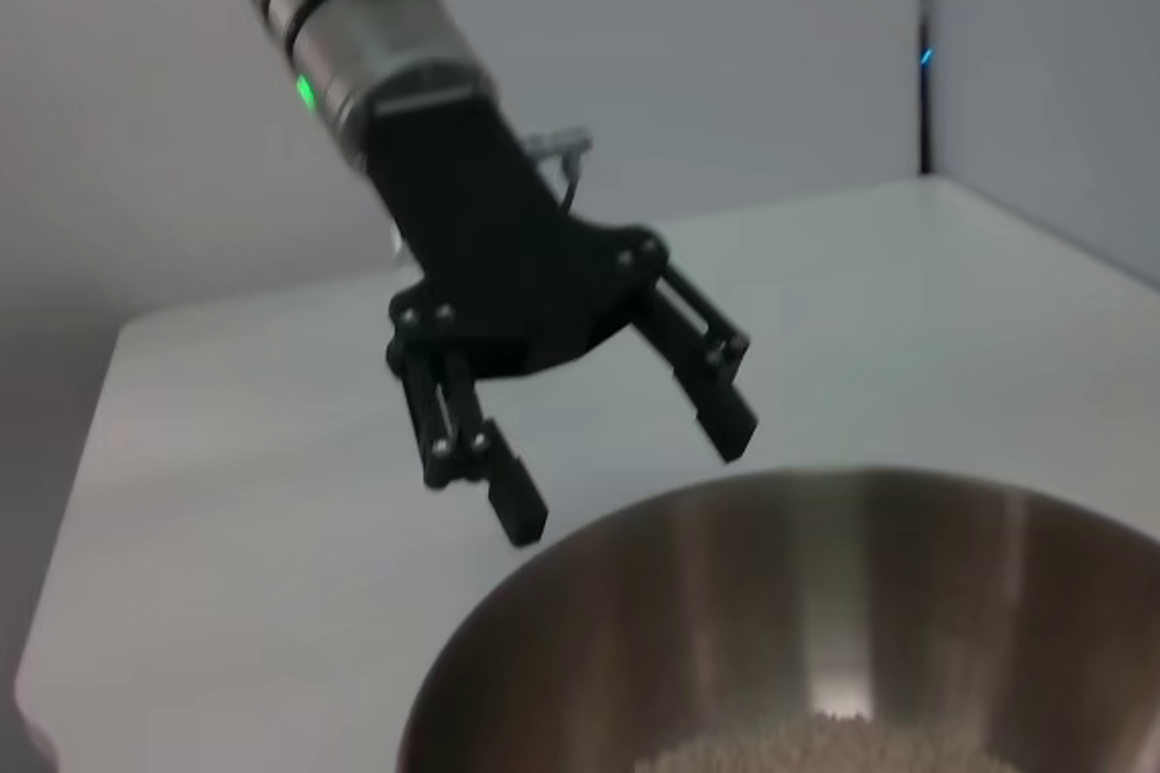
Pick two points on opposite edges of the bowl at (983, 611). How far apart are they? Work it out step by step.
Actual size ~ 7.6 cm
Opposite edges: (850, 472), (850, 715)
Size in pixels = 715 - 472 = 243 px
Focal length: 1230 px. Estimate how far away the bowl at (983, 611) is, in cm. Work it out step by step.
Distance from the camera = focal length * actual size / size in pixels = 1230 * 7.6 / 243 = 38.5 cm
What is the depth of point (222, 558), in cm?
54.7
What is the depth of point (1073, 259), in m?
0.80
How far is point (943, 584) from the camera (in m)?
0.40
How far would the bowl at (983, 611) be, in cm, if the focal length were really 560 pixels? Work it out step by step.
Distance from the camera = focal length * actual size / size in pixels = 560 * 7.6 / 243 = 17.5 cm
